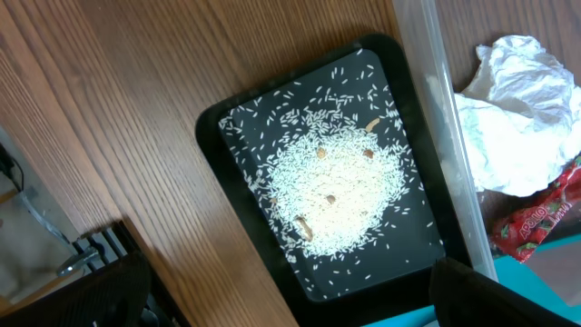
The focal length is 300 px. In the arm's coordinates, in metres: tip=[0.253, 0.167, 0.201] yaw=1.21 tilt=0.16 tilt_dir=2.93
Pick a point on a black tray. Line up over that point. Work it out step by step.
Black tray: at (384, 299)
Going straight down, the gripper lands at: (296, 137)
Error right in the picture ≈ 0.102 m
Error up in the picture ≈ -0.182 m
Picture right, in the arm's axes = (cos(yaw), sin(yaw)) = (cos(1.21), sin(1.21)) = (0.353, 0.936)
Picture up, in the arm's axes = (-sin(yaw), cos(yaw)) = (-0.936, 0.353)
Move = error right × picture right + error up × picture up = 0.102 × (0.353, 0.936) + (-0.182) × (-0.936, 0.353) = (0.206, 0.031) m
Target = tip + move = (0.253, 0.167) + (0.206, 0.031) = (0.459, 0.198) m
Length of the move = √(0.206² + 0.031²) = 0.208 m
Lined up before moving (within 0.02 m)? 0.208 ≥ 0.02, so no
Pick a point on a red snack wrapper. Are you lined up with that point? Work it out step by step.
Red snack wrapper: at (521, 230)
Going straight down, the gripper lands at: (296, 137)
Error right in the picture ≈ 0.210 m
Error up in the picture ≈ -0.076 m
Picture right, in the arm's axes = (cos(yaw), sin(yaw)) = (cos(1.21), sin(1.21)) = (0.353, 0.936)
Picture up, in the arm's axes = (-sin(yaw), cos(yaw)) = (-0.936, 0.353)
Move = error right × picture right + error up × picture up = 0.210 × (0.353, 0.936) + (-0.076) × (-0.936, 0.353) = (0.145, 0.170) m
Target = tip + move = (0.253, 0.167) + (0.145, 0.170) = (0.398, 0.337) m
Length of the move = √(0.145² + 0.170²) = 0.223 m
Lined up (within 0.02 m)? 0.223 ≥ 0.02, so no
